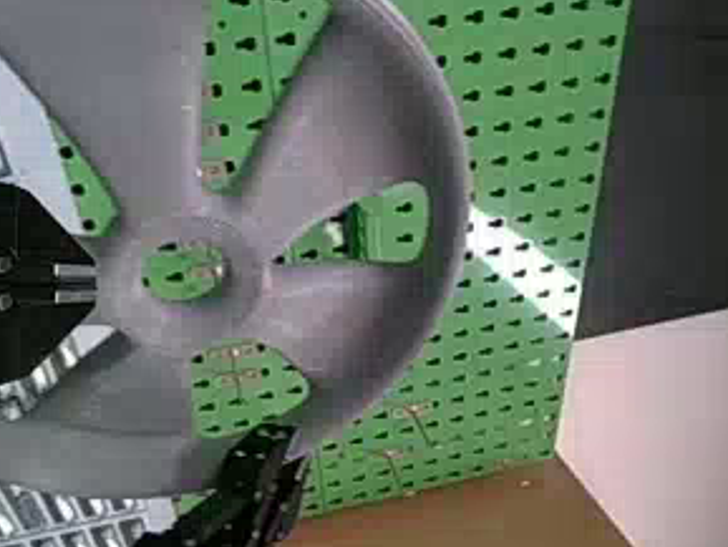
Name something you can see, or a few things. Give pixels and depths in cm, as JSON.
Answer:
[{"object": "round gray hub", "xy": [245, 278], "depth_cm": 24.4}]

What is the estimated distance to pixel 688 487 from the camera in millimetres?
1547

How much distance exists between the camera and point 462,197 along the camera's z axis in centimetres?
27.8

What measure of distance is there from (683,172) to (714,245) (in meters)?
0.198

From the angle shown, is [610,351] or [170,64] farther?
[610,351]

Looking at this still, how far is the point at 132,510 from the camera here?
760 mm

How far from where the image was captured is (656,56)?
2.925 ft

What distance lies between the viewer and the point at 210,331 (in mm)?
254

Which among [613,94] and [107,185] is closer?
[107,185]

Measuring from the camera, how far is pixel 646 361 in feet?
4.127

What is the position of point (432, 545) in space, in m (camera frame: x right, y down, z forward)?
(0.126, 0.514, 1.034)

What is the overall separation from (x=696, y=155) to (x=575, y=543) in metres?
0.731

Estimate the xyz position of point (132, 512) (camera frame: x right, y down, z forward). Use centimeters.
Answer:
(-34.2, 35.3, 76.2)

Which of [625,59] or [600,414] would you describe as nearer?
[625,59]

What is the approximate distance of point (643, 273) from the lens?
1.105m

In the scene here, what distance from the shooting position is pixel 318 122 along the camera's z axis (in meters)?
0.248

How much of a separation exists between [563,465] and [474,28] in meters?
0.886

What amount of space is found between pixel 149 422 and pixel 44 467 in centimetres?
5.9
